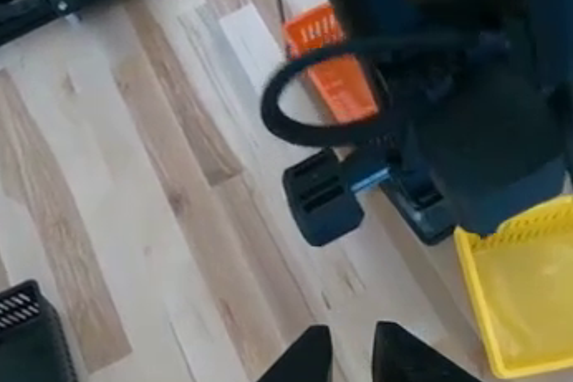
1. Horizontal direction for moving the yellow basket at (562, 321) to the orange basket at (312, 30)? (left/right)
left
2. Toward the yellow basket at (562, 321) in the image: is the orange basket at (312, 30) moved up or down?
down
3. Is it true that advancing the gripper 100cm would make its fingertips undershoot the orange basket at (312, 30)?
no
